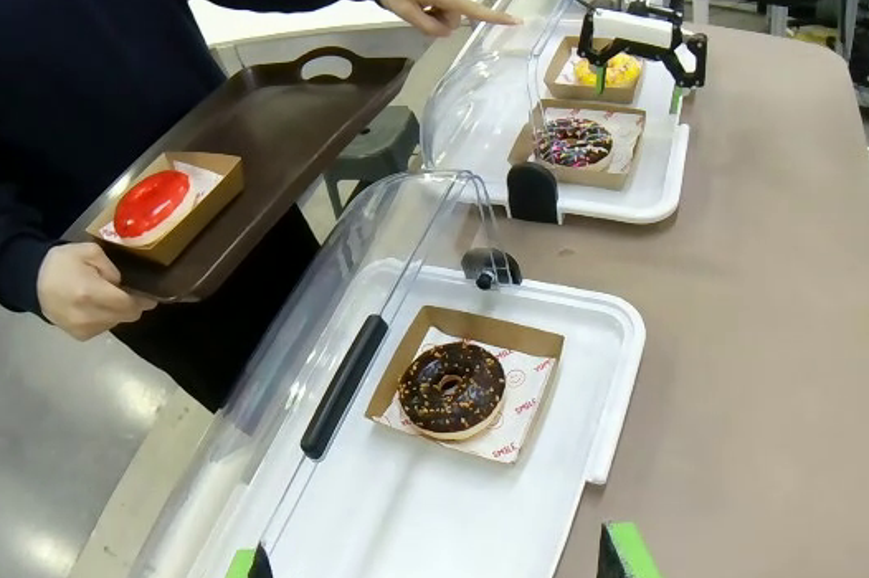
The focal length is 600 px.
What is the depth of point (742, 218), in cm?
57.5
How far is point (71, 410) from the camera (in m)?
1.960
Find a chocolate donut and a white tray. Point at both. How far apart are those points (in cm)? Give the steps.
Chocolate donut: pixel (451, 390), depth ≈ 51.3 cm
White tray: pixel (415, 549), depth ≈ 46.9 cm
Gap across the image ≈ 13.1 cm
Depth gap = 51.3 - 46.9 = 4.4 cm
Total distance = √(gap across the image² + depth gap²) = √(13.1² + 4.4²) = 13.8 cm
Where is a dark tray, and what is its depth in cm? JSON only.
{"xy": [276, 118], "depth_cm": 61.6}
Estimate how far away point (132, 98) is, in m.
0.583
